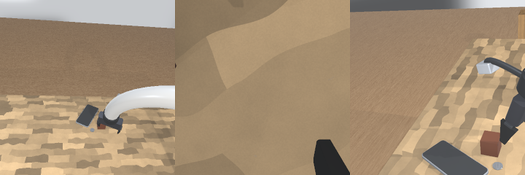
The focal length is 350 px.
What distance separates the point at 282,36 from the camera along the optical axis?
0.17 metres

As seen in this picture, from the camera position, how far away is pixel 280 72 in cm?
17.8

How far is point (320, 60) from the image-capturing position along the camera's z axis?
0.581 ft

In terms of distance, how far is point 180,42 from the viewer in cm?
16.8

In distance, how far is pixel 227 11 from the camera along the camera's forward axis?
16.5 centimetres

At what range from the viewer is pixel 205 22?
0.17 m

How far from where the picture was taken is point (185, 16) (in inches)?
6.46

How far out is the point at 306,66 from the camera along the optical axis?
0.18 meters
